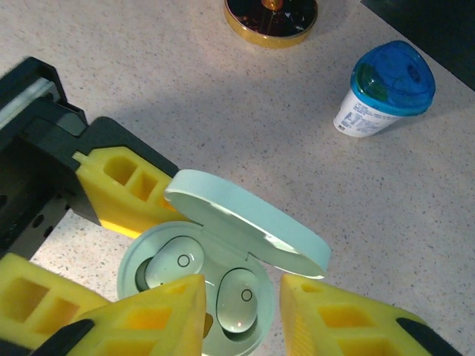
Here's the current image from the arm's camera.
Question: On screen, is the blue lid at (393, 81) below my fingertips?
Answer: no

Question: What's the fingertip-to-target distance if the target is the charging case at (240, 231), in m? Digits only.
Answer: 0.024

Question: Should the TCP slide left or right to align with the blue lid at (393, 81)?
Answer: right

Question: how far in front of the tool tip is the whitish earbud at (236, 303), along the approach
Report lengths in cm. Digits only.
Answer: 0.5

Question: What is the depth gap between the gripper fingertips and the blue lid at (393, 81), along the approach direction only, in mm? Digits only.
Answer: 291

